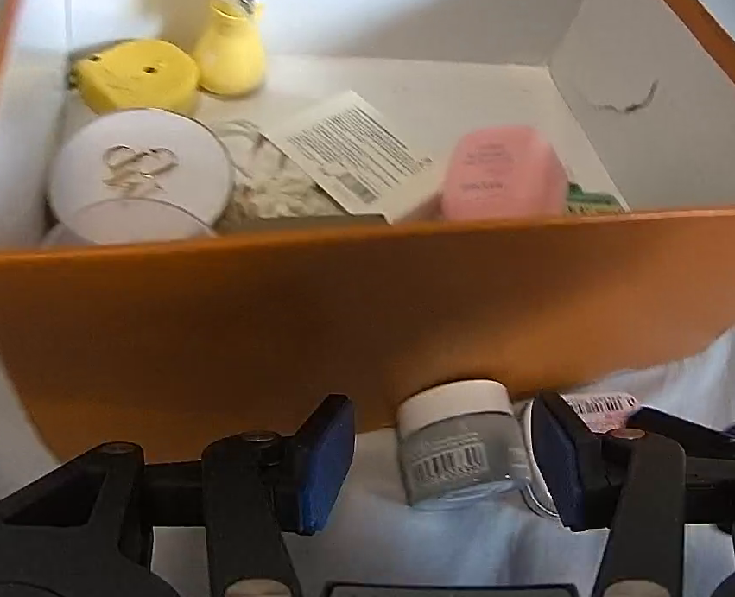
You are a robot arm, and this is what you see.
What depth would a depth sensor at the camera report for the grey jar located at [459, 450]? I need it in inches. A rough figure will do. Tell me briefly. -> I'd say 8 inches.
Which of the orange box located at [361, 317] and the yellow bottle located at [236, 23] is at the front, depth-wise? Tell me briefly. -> Going with the orange box.
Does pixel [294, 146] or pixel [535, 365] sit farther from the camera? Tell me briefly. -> Pixel [294, 146] is deeper.
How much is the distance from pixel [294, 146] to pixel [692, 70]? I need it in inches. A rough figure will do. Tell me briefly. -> The distance is about 8 inches.
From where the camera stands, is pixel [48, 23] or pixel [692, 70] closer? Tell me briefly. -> pixel [48, 23]
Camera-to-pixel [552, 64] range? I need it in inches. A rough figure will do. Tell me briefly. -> The camera is 15 inches from pixel [552, 64].
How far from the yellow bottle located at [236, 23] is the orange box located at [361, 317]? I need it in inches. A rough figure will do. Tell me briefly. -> approx 7 inches
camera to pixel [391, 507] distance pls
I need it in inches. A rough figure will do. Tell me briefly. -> The depth is 9 inches.
